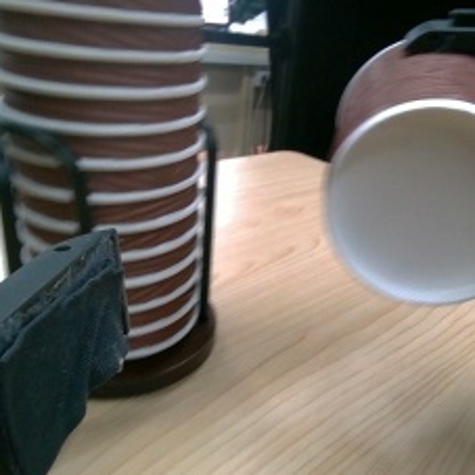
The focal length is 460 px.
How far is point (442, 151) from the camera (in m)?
0.131
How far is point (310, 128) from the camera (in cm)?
163.8
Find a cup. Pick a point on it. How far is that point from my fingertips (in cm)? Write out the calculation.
Where the fingertips would meet: at (341, 269), depth ≈ 11.4 cm
Cup: at (438, 185), depth ≈ 13.5 cm
Ahead = object depth − fingertip depth = 13.5 − 11.4 = 2.1 cm
Right of the fingertips ≈ 3.0 cm
Down from the fingertips ≈ -2.3 cm
Straight-line distance = √(ahead² + right² + down²) = √(2.1² + 3.0² + (-2.3)²) = 4.3 cm
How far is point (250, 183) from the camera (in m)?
0.557
